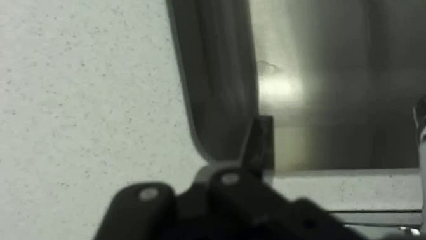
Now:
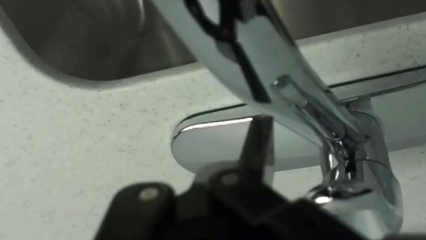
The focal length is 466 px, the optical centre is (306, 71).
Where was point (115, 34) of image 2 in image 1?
[239, 127]
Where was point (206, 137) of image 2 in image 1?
hidden
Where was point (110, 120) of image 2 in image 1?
hidden
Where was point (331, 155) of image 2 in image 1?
out of view
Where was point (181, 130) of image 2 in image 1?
hidden
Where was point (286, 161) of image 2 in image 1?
out of view
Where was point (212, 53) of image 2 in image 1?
out of view
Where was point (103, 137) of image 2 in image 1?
hidden
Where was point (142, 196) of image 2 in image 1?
on the gripper
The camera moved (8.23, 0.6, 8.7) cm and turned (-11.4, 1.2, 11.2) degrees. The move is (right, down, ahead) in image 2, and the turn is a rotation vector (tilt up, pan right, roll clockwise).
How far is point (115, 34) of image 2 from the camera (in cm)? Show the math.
Match in image 1: (239, 127)
Lens distortion: small
With the camera's turn undone = (239, 127) rotated by (11.4, -1.2, -11.2) degrees = (233, 47)
Shift in x = 233 - 115 = 118 px
Pixels from centre = 233 - 306 = -73 px
Depth = (focal length · move right - pixels from centre · move ahead) / shift = (466 · 8.23 - (-73) · 8.7) / 118 = (3835.18 - (-635.1)) / 118 = 4470.28 / 118 = 37.9 cm
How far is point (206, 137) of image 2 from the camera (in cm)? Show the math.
Match in image 1: hidden, so can't triangulate
Depth by eye ≈ 32.8 cm
